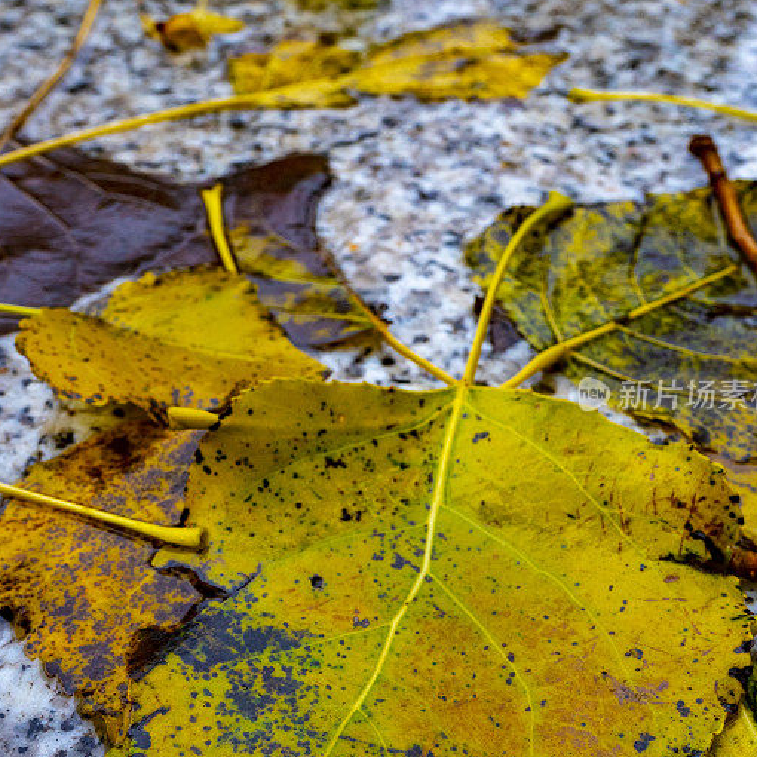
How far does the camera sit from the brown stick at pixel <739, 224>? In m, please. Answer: 0.14 m
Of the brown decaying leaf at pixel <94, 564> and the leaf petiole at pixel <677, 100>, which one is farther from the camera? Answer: The leaf petiole
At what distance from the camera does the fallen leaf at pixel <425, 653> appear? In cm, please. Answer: 10 cm
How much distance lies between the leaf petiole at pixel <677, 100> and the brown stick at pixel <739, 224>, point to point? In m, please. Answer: 0.03 m
